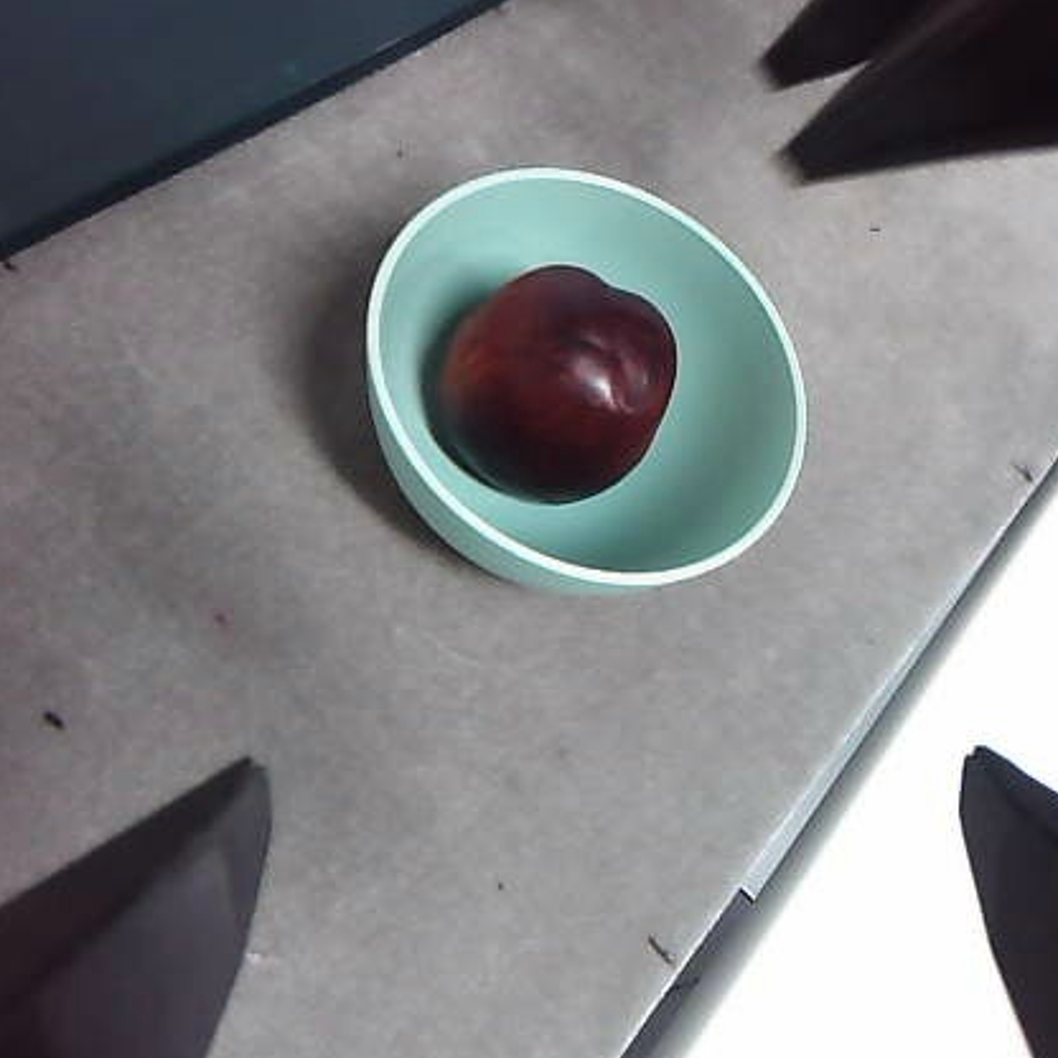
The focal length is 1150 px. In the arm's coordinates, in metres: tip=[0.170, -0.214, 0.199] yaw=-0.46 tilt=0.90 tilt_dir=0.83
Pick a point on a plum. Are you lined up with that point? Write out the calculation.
Plum: at (563, 380)
Going straight down, the gripper lands at: (372, 979)
Error right in the image: about 0.024 m
Error up in the image: about 0.132 m
Image right, in the arm's axes = (cos(yaw), sin(yaw)) = (cos(-0.46), sin(-0.46)) = (0.896, -0.444)
Image up, in the arm's axes = (-sin(yaw), cos(yaw)) = (0.444, 0.896)
Move = error right * image right + error up * image up = 0.024 * (0.896, -0.444) + 0.132 * (0.444, 0.896) = (0.080, 0.108) m
Target = tip + move = (0.170, -0.214) + (0.080, 0.108) = (0.250, -0.106) m
Distance to move = sqrt(0.080^2 + 0.108^2) = 0.134 m
Lined up (within 0.02 m)? 0.134 >= 0.02, so no
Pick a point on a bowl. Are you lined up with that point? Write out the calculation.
Bowl: at (733, 418)
Going straight down, the gripper lands at: (372, 979)
Error right in the image: about 0.082 m
Error up in the image: about 0.149 m
Image right, in the arm's axes = (cos(yaw), sin(yaw)) = (cos(-0.46), sin(-0.46)) = (0.896, -0.444)
Image up, in the arm's axes = (-sin(yaw), cos(yaw)) = (0.444, 0.896)
Move = error right * image right + error up * image up = 0.082 * (0.896, -0.444) + 0.149 * (0.444, 0.896) = (0.140, 0.097) m
Target = tip + move = (0.170, -0.214) + (0.140, 0.097) = (0.310, -0.117) m
Distance to move = sqrt(0.140^2 + 0.097^2) = 0.170 m
Lined up (within 0.02 m)? 0.170 >= 0.02, so no
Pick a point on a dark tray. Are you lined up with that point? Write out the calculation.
Dark tray: at (118, 26)
Going straight down, the gripper lands at: (372, 979)
Error right in the image: about -0.103 m
Error up in the image: about 0.253 m
Image right, in the arm's axes = (cos(yaw), sin(yaw)) = (cos(-0.46), sin(-0.46)) = (0.896, -0.444)
Image up, in the arm's axes = (-sin(yaw), cos(yaw)) = (0.444, 0.896)
Move = error right * image right + error up * image up = -0.103 * (0.896, -0.444) + 0.253 * (0.444, 0.896) = (0.020, 0.272) m
Target = tip + move = (0.170, -0.214) + (0.020, 0.272) = (0.190, 0.058) m
Distance to move = sqrt(0.020^2 + 0.272^2) = 0.273 m
Lined up (within 0.02 m)? 0.273 >= 0.02, so no
